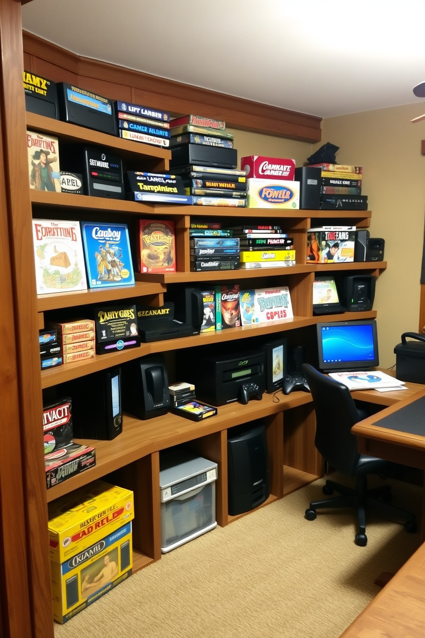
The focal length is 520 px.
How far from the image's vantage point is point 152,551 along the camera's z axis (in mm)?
2564

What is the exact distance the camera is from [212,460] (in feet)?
9.43

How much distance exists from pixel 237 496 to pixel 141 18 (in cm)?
237

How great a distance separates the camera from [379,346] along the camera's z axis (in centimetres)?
377

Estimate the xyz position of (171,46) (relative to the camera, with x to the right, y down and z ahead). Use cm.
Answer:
(-19, -123, 237)

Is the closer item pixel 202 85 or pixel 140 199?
pixel 140 199

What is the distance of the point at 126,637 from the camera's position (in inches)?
81.8

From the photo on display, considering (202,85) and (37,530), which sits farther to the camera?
(202,85)

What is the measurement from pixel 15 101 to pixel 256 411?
2055 mm

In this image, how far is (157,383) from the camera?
2711 mm

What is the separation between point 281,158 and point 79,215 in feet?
4.39

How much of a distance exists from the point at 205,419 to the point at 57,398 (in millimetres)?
864

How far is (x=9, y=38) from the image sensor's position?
1.39 meters

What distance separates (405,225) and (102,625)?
2.95 meters

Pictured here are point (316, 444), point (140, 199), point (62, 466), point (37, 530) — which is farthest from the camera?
point (316, 444)

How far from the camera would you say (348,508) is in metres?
3.09

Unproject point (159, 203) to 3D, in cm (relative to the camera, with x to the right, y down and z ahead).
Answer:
(-26, -56, 256)

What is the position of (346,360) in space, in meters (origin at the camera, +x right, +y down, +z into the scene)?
(0.88, 0.27, 3.42)

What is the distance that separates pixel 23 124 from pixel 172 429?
5.36 feet

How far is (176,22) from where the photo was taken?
6.96 feet

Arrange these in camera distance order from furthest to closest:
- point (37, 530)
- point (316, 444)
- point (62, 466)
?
point (316, 444), point (62, 466), point (37, 530)

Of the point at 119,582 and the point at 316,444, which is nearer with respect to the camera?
the point at 119,582

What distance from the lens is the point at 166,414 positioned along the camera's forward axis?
9.34 feet
